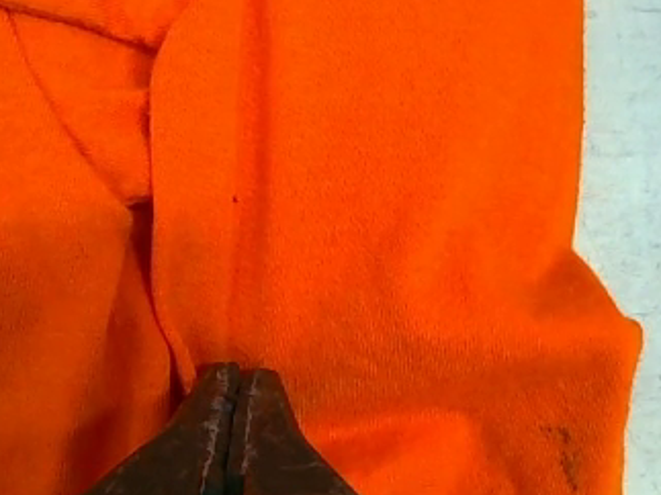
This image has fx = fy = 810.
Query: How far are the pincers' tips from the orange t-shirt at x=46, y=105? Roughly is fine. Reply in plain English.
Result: The Euclidean distance from the gripper fingertips to the orange t-shirt at x=46, y=105 is 6 cm.
